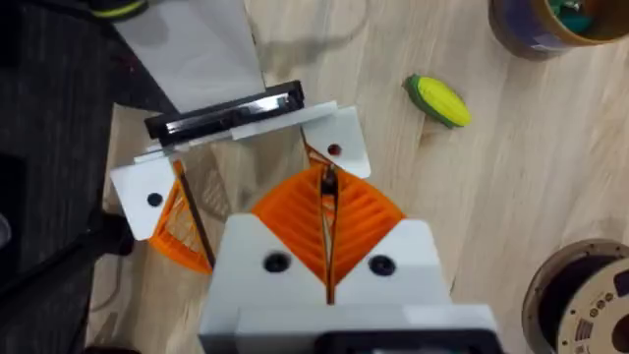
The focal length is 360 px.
how long the yellow-green vegetable is (centimeters)? Tell me briefly.
=> About 9.3 centimeters.
From this vantage point, how far off is the bucket (centimeters)? Tell me briefly.
=> 36.1 centimeters or so.
